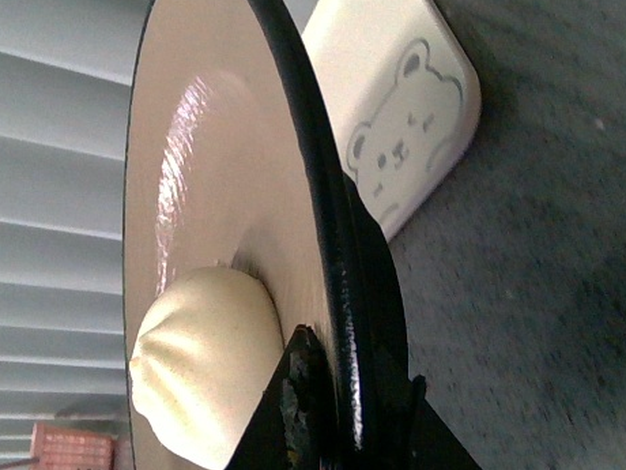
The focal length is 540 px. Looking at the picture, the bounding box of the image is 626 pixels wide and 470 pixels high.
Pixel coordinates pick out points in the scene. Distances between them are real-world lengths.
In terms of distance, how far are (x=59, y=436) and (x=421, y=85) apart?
1194mm

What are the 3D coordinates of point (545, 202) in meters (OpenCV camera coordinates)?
(0.095, -0.014, 0.229)

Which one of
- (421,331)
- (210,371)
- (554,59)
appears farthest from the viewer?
(421,331)

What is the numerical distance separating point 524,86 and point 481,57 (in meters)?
0.04

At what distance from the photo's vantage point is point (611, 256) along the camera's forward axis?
198 mm

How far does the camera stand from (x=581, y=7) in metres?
0.23

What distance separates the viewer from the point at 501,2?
10.87 inches

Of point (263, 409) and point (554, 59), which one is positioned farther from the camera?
point (554, 59)

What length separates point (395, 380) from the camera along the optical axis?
0.267 ft

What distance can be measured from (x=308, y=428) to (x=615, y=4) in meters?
0.22

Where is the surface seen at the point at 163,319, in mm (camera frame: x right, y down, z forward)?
(-45, 25, 160)

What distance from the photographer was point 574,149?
22.1cm

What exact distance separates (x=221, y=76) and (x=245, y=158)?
0.03 metres

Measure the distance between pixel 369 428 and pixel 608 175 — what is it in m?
0.17

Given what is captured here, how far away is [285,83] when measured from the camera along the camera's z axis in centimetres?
8.4

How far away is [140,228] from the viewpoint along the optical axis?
10.05 inches

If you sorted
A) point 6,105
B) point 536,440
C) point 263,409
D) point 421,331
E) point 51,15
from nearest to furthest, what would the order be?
point 263,409 → point 536,440 → point 421,331 → point 51,15 → point 6,105

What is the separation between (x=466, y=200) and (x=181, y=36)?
161 millimetres

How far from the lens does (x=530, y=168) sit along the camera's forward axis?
240 mm

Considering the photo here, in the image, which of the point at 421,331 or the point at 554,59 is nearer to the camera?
the point at 554,59

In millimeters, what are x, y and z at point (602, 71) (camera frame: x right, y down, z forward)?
(111, -63, 215)

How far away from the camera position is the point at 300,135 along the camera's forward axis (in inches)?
3.15

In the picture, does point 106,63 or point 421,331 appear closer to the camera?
point 421,331
